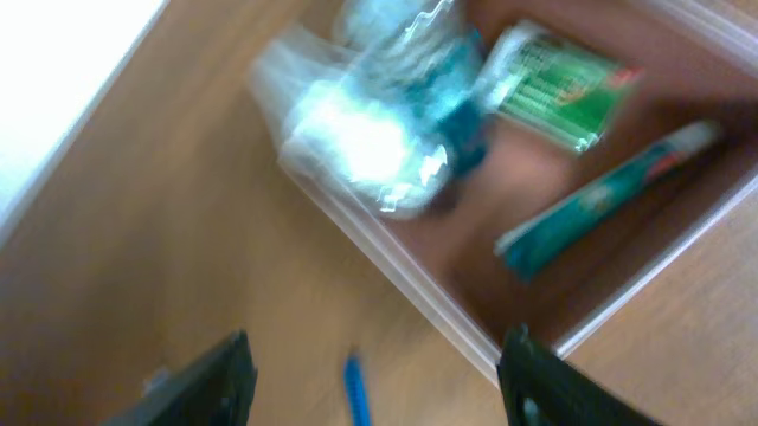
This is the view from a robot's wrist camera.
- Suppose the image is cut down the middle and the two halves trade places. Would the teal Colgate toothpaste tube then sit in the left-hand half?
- yes
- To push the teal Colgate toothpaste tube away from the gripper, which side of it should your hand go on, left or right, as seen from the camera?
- left
